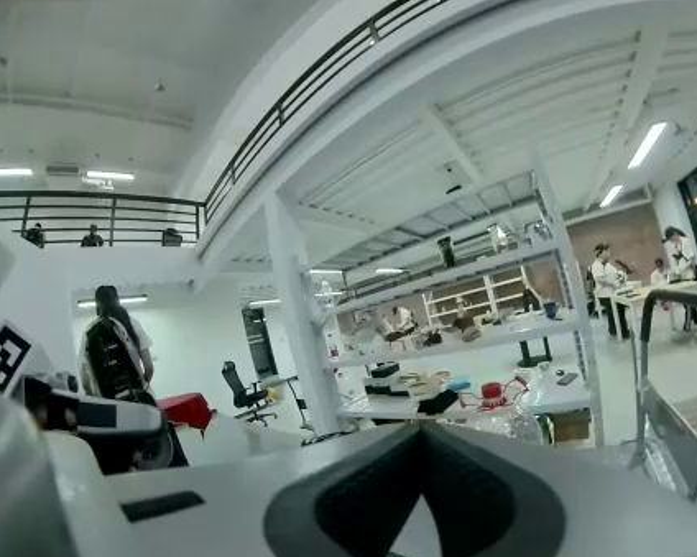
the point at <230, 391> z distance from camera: 188.3 inches.
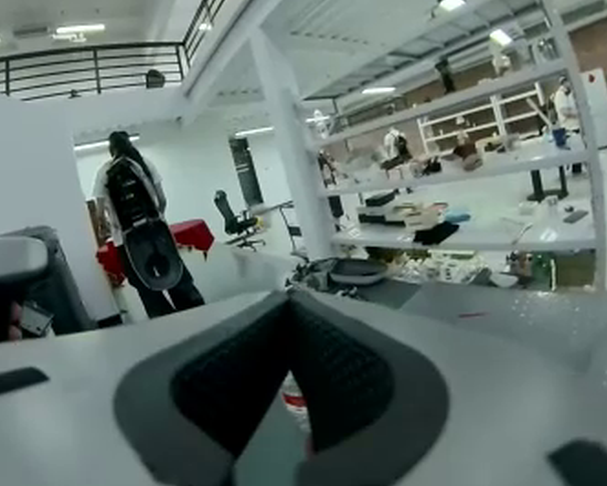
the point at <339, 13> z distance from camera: 93.8 inches.
